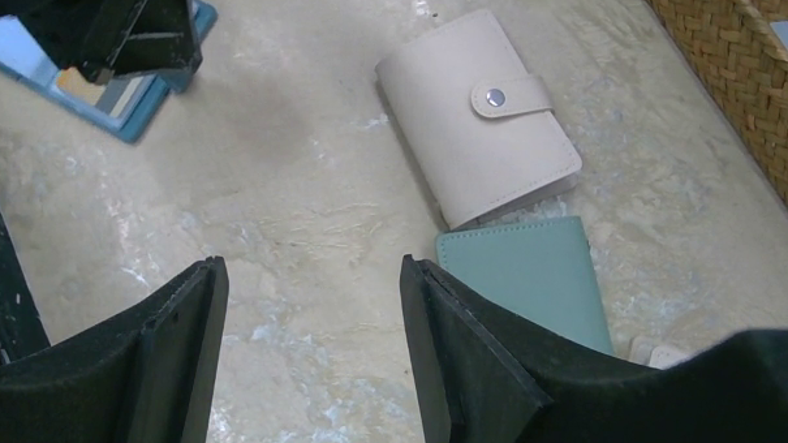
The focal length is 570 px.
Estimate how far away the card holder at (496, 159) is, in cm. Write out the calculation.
Physical size ≈ 7.9 cm
Opposite edges: (413, 152), (545, 87)
Size in pixels = sqrt((545 - 413)^2 + (152 - 87)^2) = 147 px
Distance = focal length * physical size / size in pixels = 570 * 7.9 / 147 = 30.6 cm
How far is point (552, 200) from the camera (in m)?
0.309
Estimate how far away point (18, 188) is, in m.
0.358
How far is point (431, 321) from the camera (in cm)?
10.6
